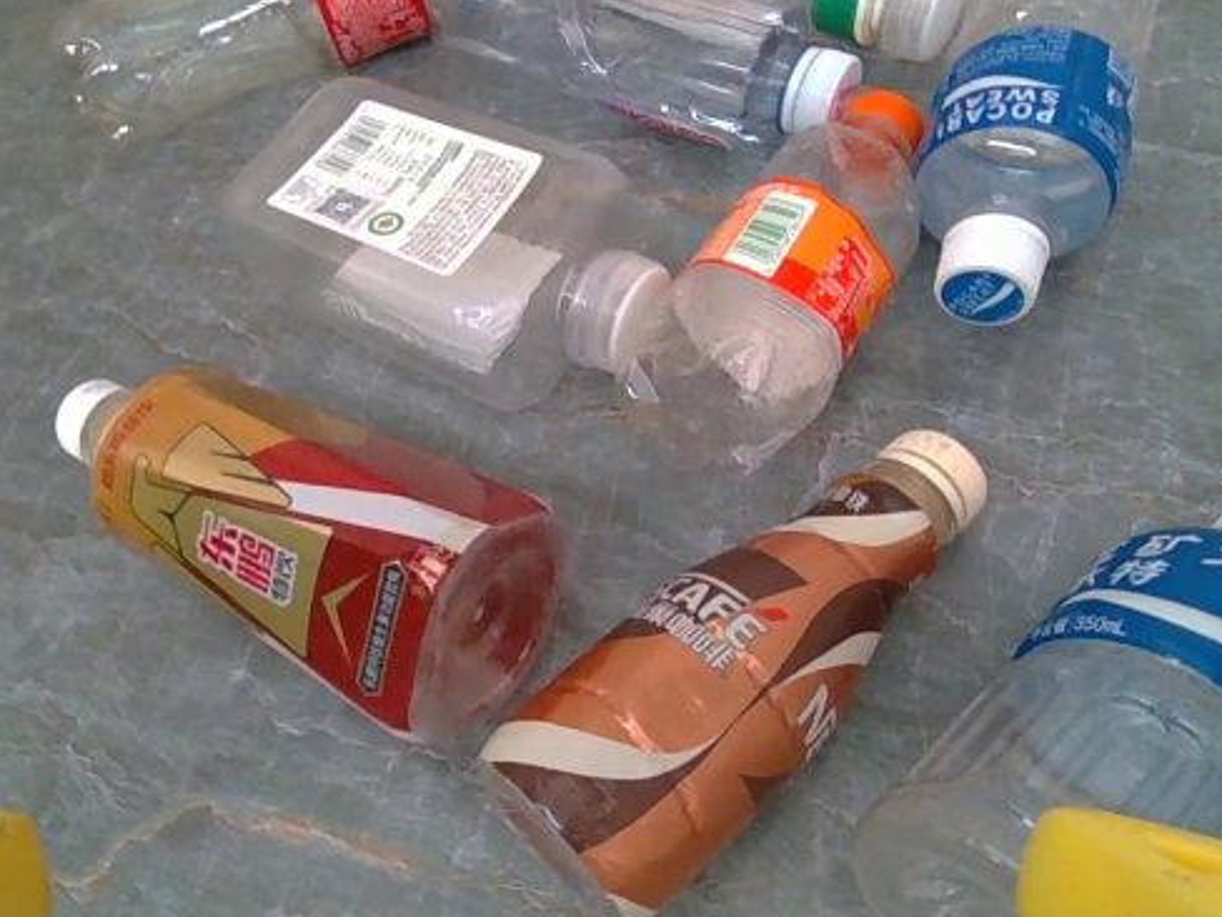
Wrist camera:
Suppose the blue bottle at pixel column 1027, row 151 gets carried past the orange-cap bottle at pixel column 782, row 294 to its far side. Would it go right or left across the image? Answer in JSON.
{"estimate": "left"}
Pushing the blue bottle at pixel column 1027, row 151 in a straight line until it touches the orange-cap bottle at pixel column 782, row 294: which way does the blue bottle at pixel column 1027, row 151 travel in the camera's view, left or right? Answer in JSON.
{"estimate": "left"}
